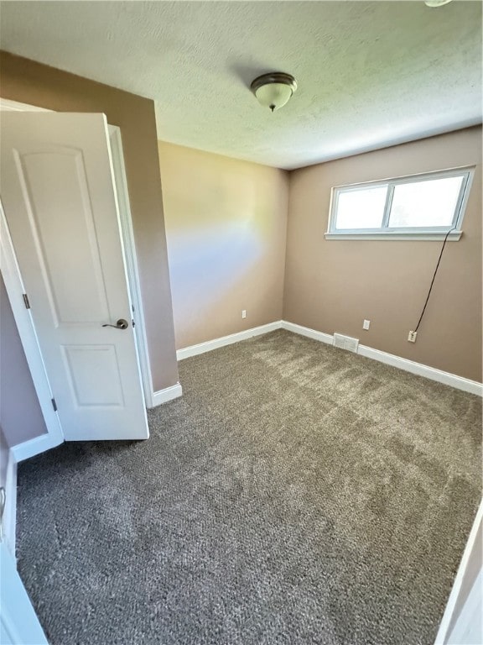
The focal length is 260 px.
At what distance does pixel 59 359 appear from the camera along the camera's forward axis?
172cm

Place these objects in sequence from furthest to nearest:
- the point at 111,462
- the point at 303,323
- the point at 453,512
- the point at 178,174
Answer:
the point at 303,323 → the point at 178,174 → the point at 111,462 → the point at 453,512

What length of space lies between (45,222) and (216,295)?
208cm

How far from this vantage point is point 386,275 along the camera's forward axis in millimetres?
2945

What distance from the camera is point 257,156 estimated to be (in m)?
3.03

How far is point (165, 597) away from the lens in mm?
1112

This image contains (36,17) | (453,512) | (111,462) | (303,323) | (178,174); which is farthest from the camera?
(303,323)

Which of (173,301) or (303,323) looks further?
(303,323)

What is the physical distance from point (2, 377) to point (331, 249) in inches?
134

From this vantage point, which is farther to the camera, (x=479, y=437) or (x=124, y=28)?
(x=479, y=437)

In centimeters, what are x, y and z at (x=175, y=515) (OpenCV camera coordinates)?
(-36, 105, 143)

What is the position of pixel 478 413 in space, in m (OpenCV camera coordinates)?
(2.03, 0.78, 2.27)

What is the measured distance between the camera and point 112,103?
66.0 inches

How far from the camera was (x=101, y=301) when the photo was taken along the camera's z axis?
1.62 m

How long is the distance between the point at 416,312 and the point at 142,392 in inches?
109

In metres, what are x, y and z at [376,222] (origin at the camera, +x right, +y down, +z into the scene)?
(1.53, -1.12, 2.99)

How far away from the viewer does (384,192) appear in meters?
2.86

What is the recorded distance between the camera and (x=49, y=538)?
52.2 inches

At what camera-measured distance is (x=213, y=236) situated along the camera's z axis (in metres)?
3.16

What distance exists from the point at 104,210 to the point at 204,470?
1.69 m

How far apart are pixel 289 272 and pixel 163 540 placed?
3.41m

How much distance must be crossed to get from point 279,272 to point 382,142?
6.27 ft

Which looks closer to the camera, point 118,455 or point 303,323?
point 118,455
